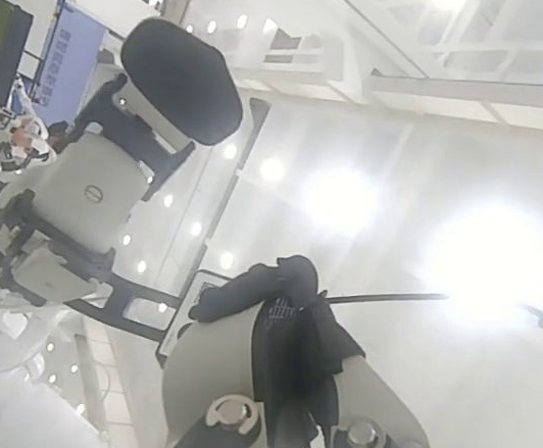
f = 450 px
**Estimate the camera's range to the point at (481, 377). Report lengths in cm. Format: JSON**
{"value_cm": 462.1}

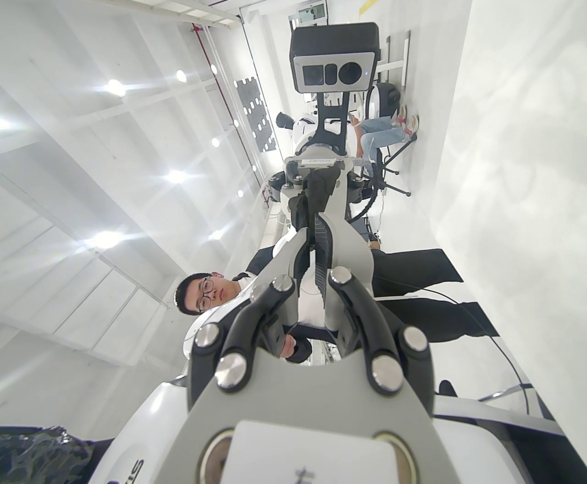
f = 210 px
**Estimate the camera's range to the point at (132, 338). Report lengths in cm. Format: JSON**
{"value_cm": 307.7}

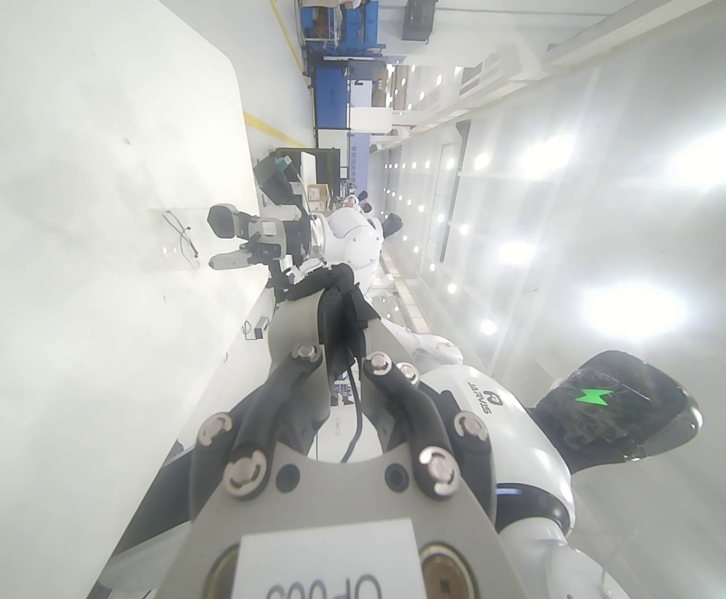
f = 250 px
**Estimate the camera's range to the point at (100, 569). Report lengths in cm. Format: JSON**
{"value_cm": 28.0}

